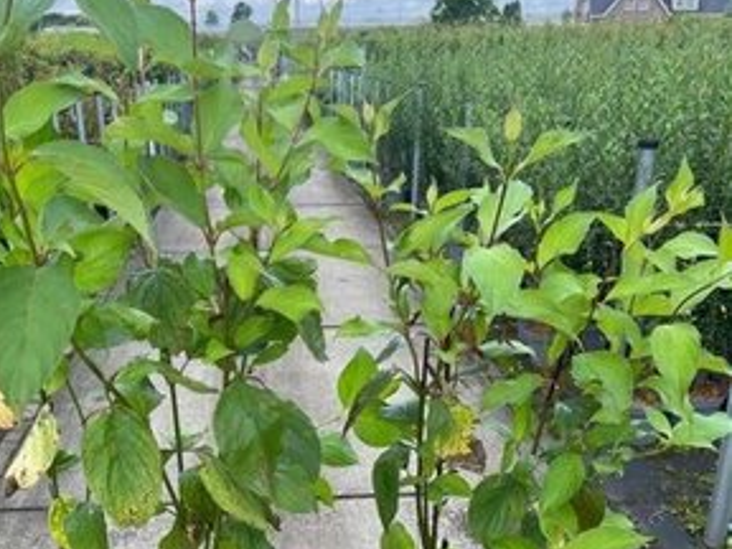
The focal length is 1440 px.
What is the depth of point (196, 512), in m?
1.67
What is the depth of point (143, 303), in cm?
149.3
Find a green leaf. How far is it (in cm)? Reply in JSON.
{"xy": [26, 326], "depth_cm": 130.4}
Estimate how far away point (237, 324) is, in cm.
158.3
